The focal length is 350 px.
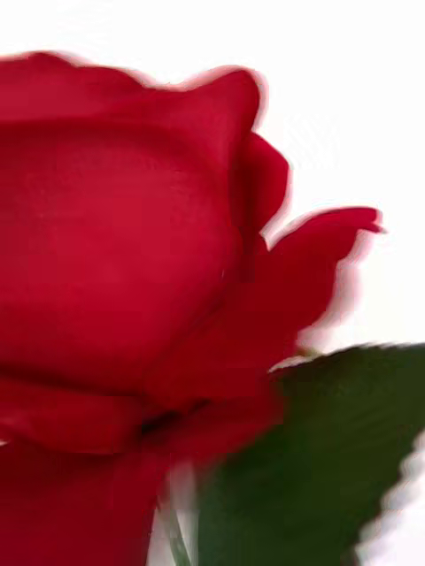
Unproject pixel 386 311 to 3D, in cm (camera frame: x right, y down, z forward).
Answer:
(5.5, 0.8, 10.6)

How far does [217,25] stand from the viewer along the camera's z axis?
0.093m

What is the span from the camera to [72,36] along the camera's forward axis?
9.2 centimetres

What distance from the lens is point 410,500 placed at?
0.117 m

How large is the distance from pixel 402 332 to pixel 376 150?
0.182ft

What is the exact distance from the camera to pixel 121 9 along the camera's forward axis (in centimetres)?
9.2

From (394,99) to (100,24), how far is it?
0.084 meters

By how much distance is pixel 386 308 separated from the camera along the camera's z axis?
0.106 m

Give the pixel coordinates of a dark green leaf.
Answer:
(320, 461)

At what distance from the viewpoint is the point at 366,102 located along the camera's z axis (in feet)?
0.324

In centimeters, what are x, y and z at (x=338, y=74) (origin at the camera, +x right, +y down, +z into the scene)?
(3.7, -5.9, 9.8)

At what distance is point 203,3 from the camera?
0.303 ft

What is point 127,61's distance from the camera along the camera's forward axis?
0.094 meters

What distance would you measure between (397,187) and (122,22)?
0.090 m
